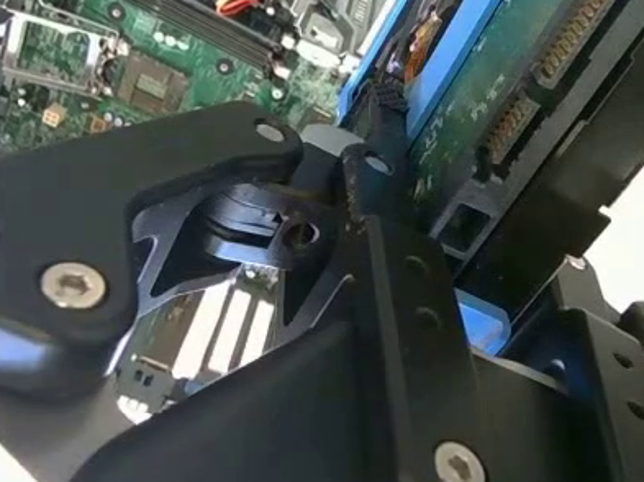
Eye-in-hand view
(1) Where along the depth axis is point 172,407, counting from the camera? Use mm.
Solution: ~68mm
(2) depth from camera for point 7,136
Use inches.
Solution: ~19.2in
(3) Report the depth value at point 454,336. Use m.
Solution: ~0.080m
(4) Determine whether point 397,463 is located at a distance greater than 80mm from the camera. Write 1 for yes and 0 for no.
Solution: 0
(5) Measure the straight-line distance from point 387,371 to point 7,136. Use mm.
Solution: ~485mm
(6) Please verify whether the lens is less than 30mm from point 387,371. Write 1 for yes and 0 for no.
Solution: 0
